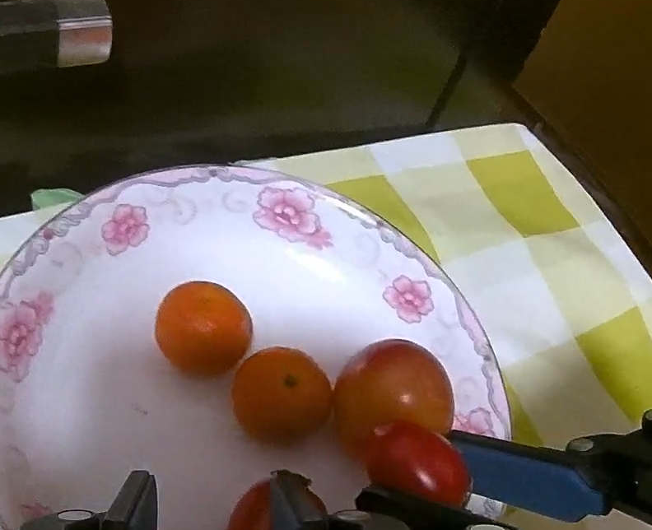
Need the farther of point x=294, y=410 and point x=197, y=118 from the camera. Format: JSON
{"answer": "point x=197, y=118"}
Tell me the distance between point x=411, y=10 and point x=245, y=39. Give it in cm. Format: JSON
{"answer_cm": 7.8}
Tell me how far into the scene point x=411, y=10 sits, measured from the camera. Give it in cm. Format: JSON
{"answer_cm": 25.9}
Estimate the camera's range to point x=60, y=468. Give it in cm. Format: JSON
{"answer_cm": 16.6}
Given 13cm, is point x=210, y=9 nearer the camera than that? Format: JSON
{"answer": false}
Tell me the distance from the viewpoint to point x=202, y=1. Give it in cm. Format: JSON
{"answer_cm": 21.1}
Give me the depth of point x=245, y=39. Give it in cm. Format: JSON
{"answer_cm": 23.4}
